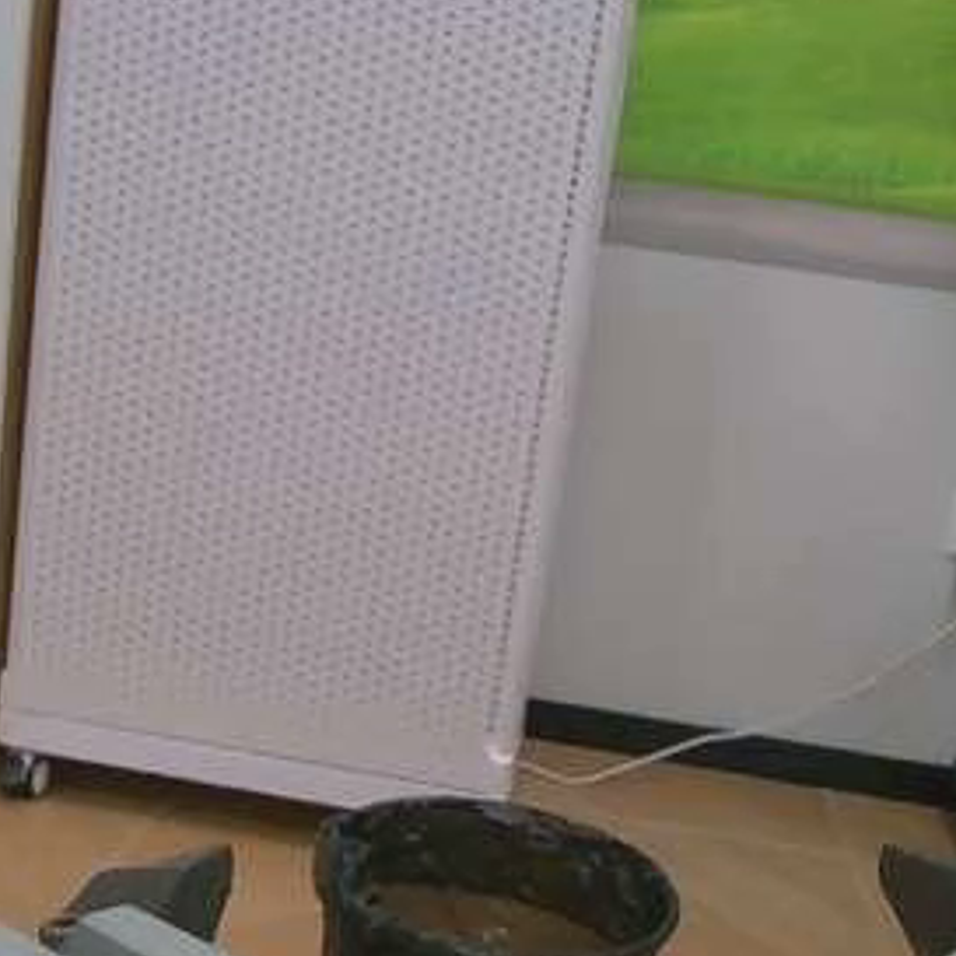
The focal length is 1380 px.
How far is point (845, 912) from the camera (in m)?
1.536
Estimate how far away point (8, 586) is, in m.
1.483
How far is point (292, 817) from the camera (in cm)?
156.6
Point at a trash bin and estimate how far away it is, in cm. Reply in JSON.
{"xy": [492, 898], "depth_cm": 100.6}
